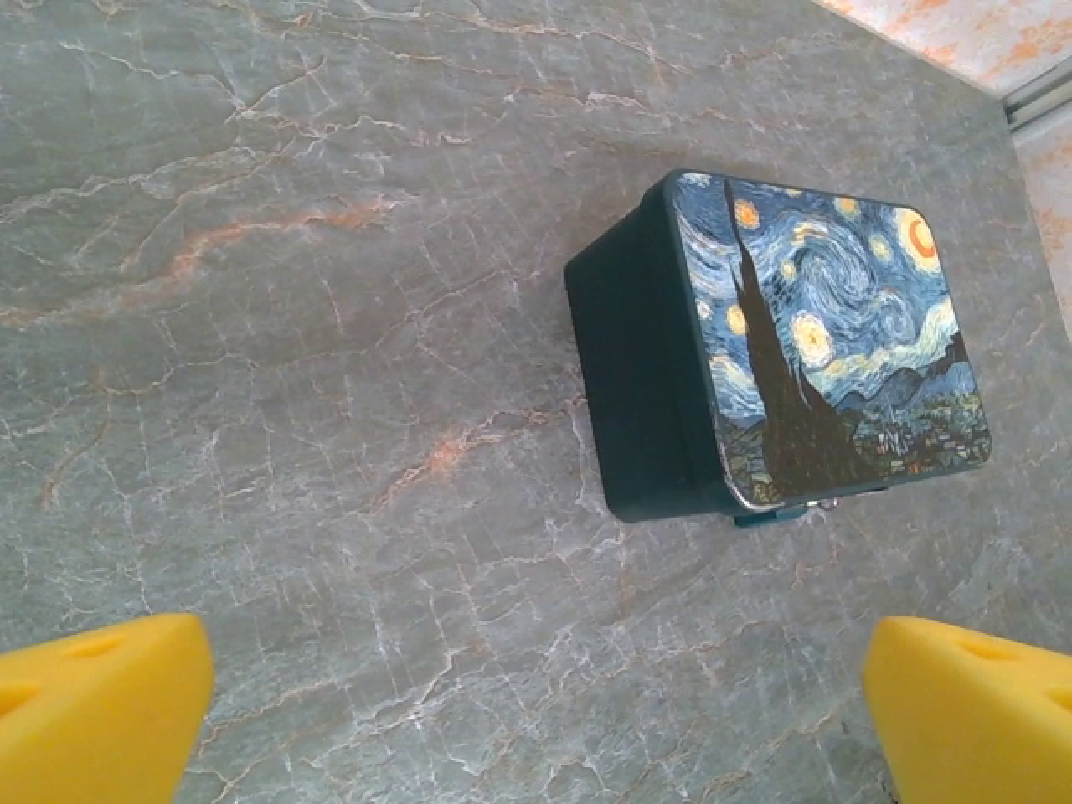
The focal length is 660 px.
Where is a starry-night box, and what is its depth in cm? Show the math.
Position in the image: (776, 367)
Edge pixels: (740, 179), (805, 506)
Span in pixels = √((805 − 740)² + (506 − 179)²) = 333 px
Physical span ≈ 12.8 cm
Depth = focal length × physical span ÷ span in pixels = 660 × 12.8 ÷ 333 = 25.4 cm
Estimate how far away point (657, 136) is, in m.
0.356
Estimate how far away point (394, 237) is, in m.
0.264
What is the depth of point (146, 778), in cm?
8.1
